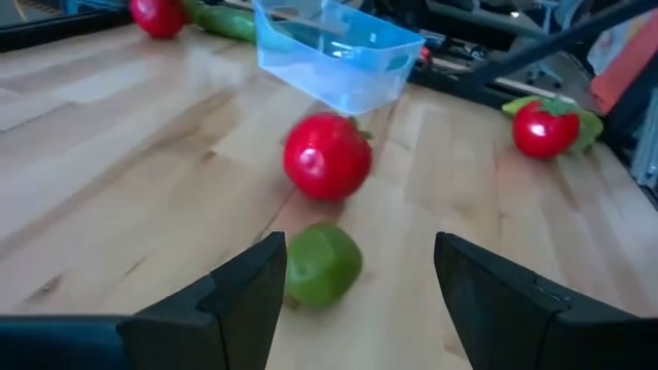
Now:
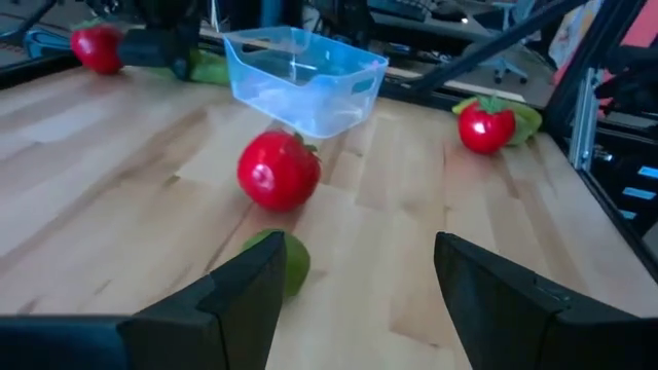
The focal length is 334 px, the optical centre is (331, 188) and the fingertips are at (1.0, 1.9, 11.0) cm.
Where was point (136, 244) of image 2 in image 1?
[169, 223]
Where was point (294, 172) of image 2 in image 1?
[346, 159]
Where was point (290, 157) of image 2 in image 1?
[343, 143]
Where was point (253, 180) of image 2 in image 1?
[300, 164]
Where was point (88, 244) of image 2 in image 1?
[119, 219]
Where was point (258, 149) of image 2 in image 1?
[309, 131]
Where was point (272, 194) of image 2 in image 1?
[320, 182]
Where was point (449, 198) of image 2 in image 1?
[504, 205]
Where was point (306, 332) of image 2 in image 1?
[354, 340]
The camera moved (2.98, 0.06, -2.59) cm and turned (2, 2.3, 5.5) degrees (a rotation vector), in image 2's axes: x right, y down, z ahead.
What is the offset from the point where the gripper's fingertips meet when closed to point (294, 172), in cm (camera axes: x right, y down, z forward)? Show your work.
Same point in image 1: (346, 159)
Lens distortion: small
Without the rotation = (346, 159) rotated by (-2, -2.3, -5.5) degrees = (330, 170)
Parallax in x = 330 - 294 = 36 px
Pixels from centre = 330 - 331 = -1 px
Depth = (focal length * move right - pixels from centre * move ahead) / parallax = (334 * 2.98 - (-1) * (-2.59)) / 36 = (995.32 - 2.59) / 36 = 992.73 / 36 = 27.6 cm
Right of the camera = (x - centre x) * depth / focal length = (294 - 331) * 27.6 / 334 = -3.1 cm
Down from the camera = (y - centre y) * depth / focal length = (172 - 188) * 27.6 / 334 = -1.3 cm
Offset = (right, down, depth) - fingertips = (-3.1, -1.3, 27.6) - (1.0, 1.9, 11.0) = (-4.1, -3.2, 16.6) cm
Between the fingers? no
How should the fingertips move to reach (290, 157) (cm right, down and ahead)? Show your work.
Same point in image 1: (343, 143)
Lens distortion: small
Without the rotation = (343, 143) rotated by (-2, -2.3, -5.5) degrees = (326, 155)
Parallax in x = 326 - 290 = 36 px
Pixels from centre = 326 - 331 = -5 px
Depth = (focal length * move right - pixels from centre * move ahead) / parallax = (334 * 2.98 - (-5) * (-2.59)) / 36 = (995.32 - 12.95) / 36 = 982.37 / 36 = 27.3 cm
Right of the camera = (x - centre x) * depth / focal length = (290 - 331) * 27.3 / 334 = -3.4 cm
Down from the camera = (y - centre y) * depth / focal length = (157 - 188) * 27.3 / 334 = -2.5 cm
Offset = (right, down, depth) - fingertips = (-3.4, -2.5, 27.3) - (1.0, 1.9, 11.0) = (-4.4, -4.4, 16.3) cm
Between the fingers? no
